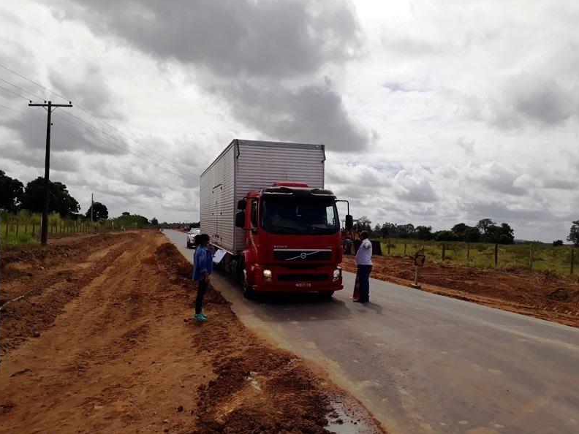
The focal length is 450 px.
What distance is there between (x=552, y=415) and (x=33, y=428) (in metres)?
5.42

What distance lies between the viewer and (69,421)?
185 inches

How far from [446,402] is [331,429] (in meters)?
1.57

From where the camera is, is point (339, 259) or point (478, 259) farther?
point (478, 259)

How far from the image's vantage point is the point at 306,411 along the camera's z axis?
181 inches

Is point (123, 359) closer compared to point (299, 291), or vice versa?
point (123, 359)

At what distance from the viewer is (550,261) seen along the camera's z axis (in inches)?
1179

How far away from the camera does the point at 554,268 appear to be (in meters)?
24.6

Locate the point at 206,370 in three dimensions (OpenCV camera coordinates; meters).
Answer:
(-1.10, 2.02, 5.99)

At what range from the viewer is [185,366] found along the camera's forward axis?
20.4 ft

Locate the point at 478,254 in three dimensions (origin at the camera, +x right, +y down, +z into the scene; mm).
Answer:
(15146, 3016, 36403)

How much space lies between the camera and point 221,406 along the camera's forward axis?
15.6 feet

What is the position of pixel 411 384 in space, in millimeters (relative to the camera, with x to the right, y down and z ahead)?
(1512, 2085, 5641)

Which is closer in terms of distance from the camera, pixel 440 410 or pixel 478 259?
pixel 440 410

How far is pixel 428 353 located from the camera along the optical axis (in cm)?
696

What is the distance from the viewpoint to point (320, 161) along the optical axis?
521 inches

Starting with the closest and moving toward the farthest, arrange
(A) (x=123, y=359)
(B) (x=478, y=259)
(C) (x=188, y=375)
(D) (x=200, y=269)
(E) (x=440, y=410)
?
(E) (x=440, y=410) < (C) (x=188, y=375) < (A) (x=123, y=359) < (D) (x=200, y=269) < (B) (x=478, y=259)

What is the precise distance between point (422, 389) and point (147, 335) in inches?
199

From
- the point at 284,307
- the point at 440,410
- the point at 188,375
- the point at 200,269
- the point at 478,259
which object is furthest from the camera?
the point at 478,259

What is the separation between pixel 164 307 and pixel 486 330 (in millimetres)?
7085

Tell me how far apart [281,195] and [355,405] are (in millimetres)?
6703

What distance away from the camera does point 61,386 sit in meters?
5.90

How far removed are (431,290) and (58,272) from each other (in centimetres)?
1428
